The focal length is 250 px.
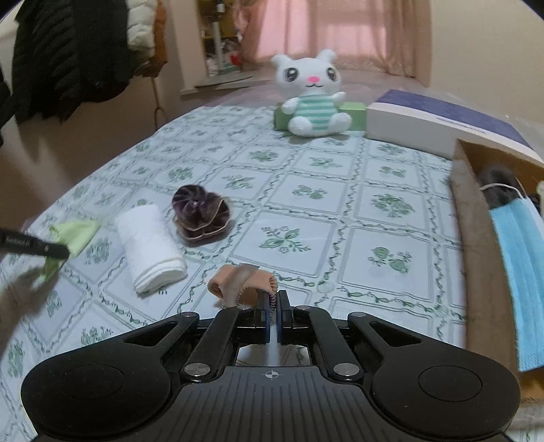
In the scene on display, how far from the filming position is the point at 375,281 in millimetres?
192

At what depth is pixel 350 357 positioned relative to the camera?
0.07 meters

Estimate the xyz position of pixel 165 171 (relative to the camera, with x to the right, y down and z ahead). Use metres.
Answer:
(-0.171, -0.101, 0.376)

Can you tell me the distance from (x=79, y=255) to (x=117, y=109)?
1.27 m

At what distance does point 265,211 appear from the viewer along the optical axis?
0.28m

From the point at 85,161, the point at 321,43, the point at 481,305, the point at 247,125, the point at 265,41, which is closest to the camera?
the point at 481,305

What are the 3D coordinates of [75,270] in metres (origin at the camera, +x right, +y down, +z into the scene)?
(-0.226, 0.041, 0.227)

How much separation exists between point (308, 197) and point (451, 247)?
6.58 inches

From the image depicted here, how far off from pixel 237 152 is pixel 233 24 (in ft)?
6.32

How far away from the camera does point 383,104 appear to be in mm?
396

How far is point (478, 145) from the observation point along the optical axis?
0.819 ft

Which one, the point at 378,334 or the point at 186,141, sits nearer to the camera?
the point at 378,334

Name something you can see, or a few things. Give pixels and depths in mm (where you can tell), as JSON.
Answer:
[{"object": "green box", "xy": [353, 113], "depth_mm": 434}, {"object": "bench", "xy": [306, 211], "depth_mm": 270}, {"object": "brown box", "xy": [476, 238], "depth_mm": 167}, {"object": "peach-coloured band", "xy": [237, 282]}, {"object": "white plush bunny", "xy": [311, 99], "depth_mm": 390}, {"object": "blue face mask", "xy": [524, 265]}]

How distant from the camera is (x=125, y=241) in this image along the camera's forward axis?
22.3 centimetres

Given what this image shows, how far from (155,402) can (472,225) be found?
258mm

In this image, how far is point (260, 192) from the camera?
0.996ft

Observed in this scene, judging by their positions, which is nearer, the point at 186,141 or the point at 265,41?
the point at 186,141

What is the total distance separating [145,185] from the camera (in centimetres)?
34.9
